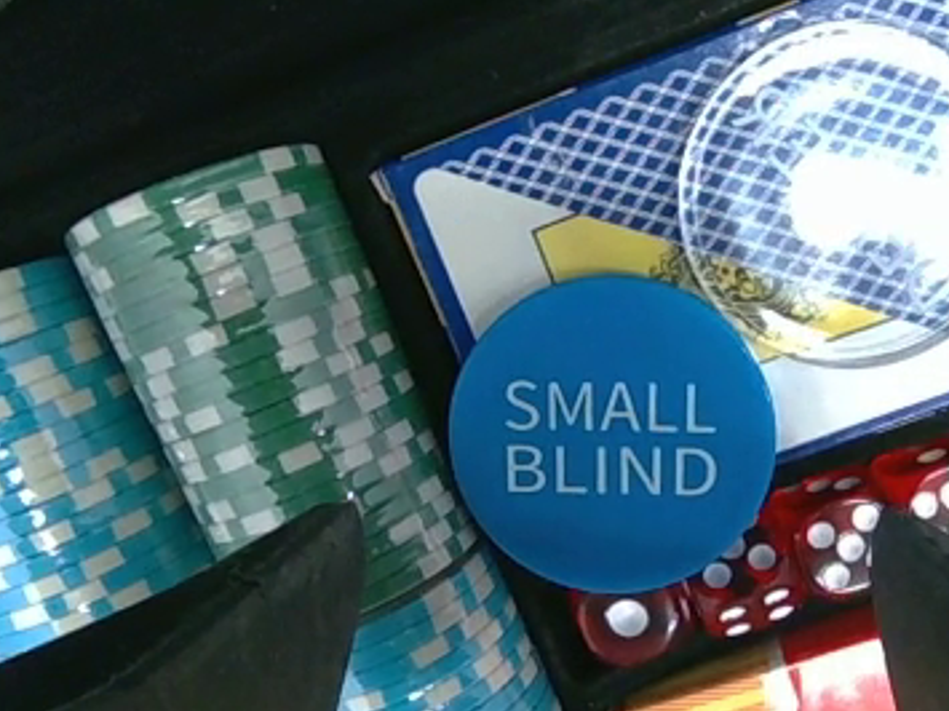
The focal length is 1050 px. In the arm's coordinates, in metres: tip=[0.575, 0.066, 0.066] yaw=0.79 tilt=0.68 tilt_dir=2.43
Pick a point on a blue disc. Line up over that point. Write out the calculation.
Blue disc: at (613, 429)
Going straight down, the gripper lands at: (618, 507)
Gap right in the picture ~ -0.001 m
Gap up in the picture ~ 0.012 m
Picture right, in the arm's axes = (cos(yaw), sin(yaw)) = (cos(0.79), sin(0.79)) = (0.704, 0.710)
Picture up, in the arm's axes = (-sin(yaw), cos(yaw)) = (-0.710, 0.704)
Move = gap right * picture right + gap up * picture up = -0.001 * (0.704, 0.710) + 0.012 * (-0.710, 0.704) = (-0.009, 0.008) m
Target = tip + move = (0.575, 0.066) + (-0.009, 0.008) = (0.566, 0.074) m
Distance to move = sqrt((-0.009)**2 + 0.008**2) = 0.012 m
Lined up already (within 0.02 m)? 0.012 < 0.02, so yes
